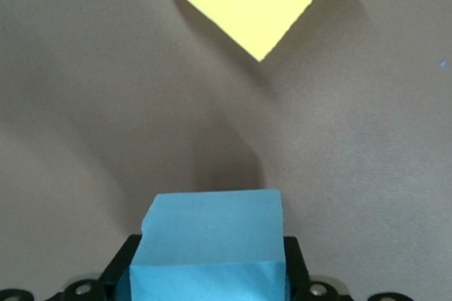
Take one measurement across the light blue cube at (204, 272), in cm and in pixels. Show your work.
Physical span ≈ 5.3 cm
Edge pixels: (130, 272), (286, 272)
Apparent span = 286 - 130 = 156 px
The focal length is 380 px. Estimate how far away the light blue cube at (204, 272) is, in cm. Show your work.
Distance from the camera = focal length × physical span / apparent span = 380 × 5.3 / 156 = 12.9 cm
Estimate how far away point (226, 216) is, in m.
0.158
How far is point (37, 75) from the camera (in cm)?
19.5
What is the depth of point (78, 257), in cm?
21.6
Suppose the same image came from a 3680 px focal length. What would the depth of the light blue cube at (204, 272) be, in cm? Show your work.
Distance from the camera = focal length × physical span / apparent span = 3680 × 5.3 / 156 = 125.0 cm
